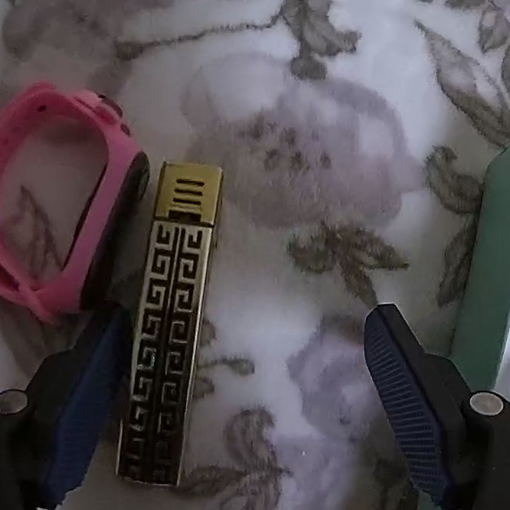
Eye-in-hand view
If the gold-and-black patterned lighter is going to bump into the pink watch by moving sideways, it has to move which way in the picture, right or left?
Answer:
Left
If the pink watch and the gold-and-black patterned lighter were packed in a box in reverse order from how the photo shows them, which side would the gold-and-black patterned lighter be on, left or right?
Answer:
Left
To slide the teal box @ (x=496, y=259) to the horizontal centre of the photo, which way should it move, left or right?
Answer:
Left
